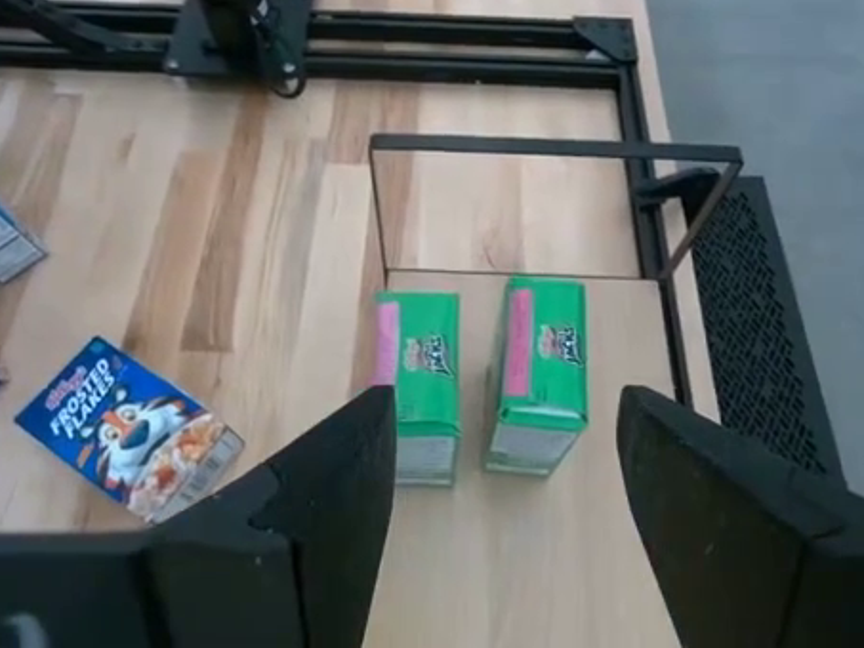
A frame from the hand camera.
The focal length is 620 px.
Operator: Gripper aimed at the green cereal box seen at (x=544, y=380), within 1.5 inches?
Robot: no
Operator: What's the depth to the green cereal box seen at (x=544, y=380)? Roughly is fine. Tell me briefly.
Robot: Looks like 11 inches.
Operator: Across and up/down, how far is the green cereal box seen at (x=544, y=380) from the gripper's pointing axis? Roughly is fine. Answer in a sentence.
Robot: It's 1 inch right and 3 inches down in the gripper's frame.
